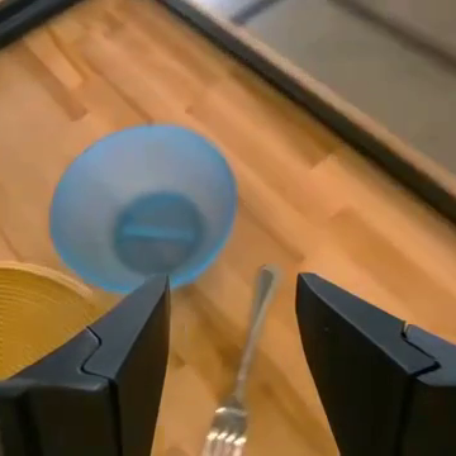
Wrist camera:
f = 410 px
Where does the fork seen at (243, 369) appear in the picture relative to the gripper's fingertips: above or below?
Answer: The fork seen at (243, 369) appears below the gripper's fingertips in the picture.
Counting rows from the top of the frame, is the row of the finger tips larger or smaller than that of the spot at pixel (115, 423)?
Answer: The row number is smaller for the finger tips.
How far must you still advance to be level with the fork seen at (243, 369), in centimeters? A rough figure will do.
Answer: 19 centimeters forward.
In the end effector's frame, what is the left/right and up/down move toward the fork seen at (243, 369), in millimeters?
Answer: Shift 23 millimeters to the right and 184 millimeters down.
